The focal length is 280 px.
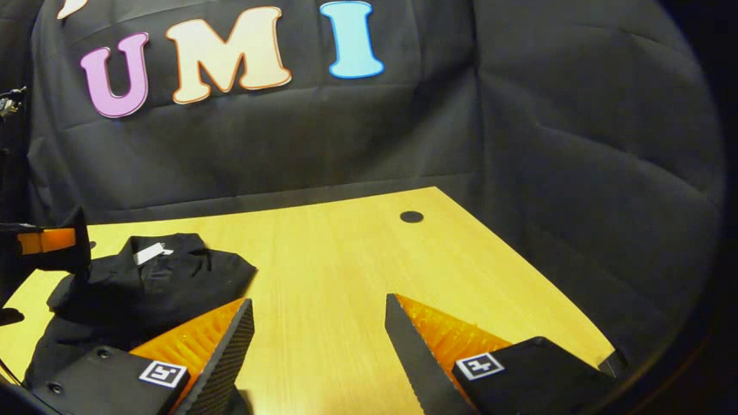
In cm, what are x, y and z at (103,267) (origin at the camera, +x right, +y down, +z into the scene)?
(-55.5, 15.5, 38.6)

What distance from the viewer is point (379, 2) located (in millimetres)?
675

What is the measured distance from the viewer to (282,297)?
15.25 inches

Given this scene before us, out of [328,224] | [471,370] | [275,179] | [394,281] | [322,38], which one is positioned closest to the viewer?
[471,370]

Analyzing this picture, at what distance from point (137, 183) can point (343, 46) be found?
33.26 inches

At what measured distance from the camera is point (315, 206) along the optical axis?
68.3 centimetres

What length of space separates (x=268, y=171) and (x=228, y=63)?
40.4cm

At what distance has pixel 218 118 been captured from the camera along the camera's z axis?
0.712 m

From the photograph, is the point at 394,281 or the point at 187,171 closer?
the point at 394,281

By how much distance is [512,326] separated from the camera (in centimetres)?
32.1

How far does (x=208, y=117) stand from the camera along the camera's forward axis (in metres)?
0.701

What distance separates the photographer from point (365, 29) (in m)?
0.705

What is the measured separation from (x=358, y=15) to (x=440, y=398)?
3.121ft

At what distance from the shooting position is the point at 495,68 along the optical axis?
80.5 cm

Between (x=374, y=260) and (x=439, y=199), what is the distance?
1.001ft

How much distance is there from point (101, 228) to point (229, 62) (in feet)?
2.337

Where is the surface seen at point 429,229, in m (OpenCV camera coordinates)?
(0.125, 0.050, 0.569)

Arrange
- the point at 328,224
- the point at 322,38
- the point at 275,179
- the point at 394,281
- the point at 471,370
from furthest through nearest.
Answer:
the point at 275,179 > the point at 322,38 > the point at 328,224 > the point at 394,281 > the point at 471,370

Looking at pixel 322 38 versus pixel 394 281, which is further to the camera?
pixel 322 38

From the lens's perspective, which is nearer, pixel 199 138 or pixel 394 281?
pixel 394 281

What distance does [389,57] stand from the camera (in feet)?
2.503

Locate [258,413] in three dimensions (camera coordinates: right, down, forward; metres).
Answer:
(-0.099, 0.250, 0.201)

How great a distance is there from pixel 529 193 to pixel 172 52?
1233 millimetres
